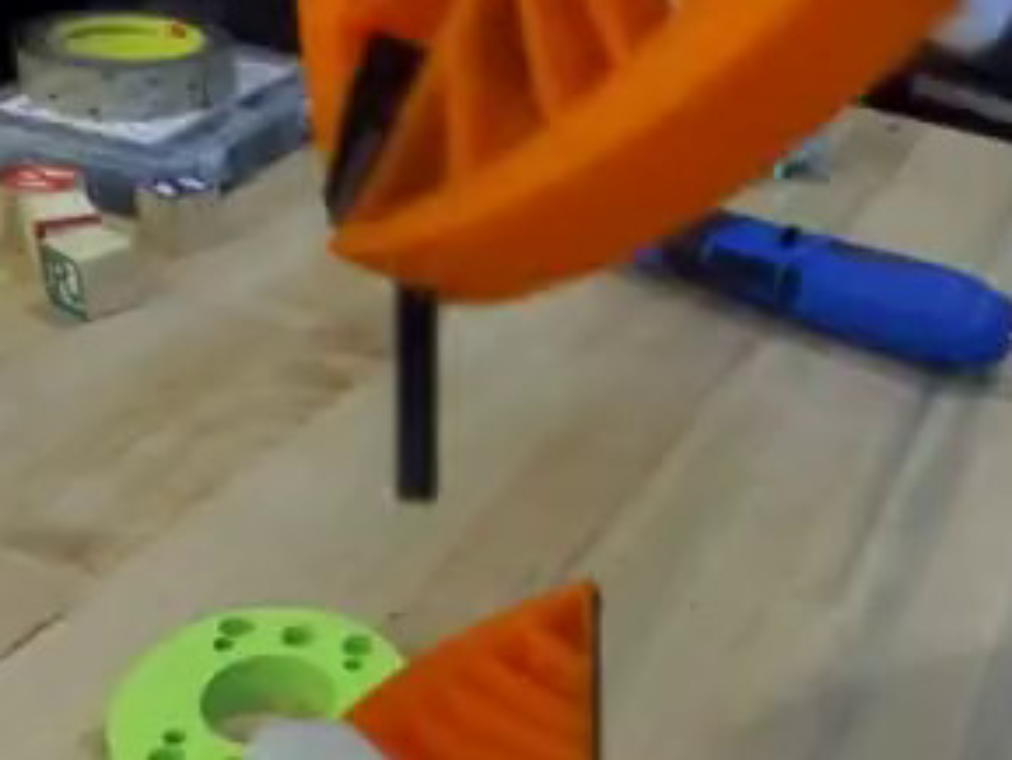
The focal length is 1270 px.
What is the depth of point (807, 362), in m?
0.610
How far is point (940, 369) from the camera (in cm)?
61.6
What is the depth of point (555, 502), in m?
0.496
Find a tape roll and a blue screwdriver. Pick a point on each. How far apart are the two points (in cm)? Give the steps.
Tape roll: pixel (103, 64), depth: about 65.8 cm
Blue screwdriver: pixel (880, 299), depth: about 59.9 cm
Offset in the image plane: about 41.0 cm
Depth offset = 65.8 - 59.9 = 5.9 cm
Distance = sqrt(offset in the image plane^2 + depth offset^2) = sqrt(41.0^2 + 5.9^2) = 41.4 cm
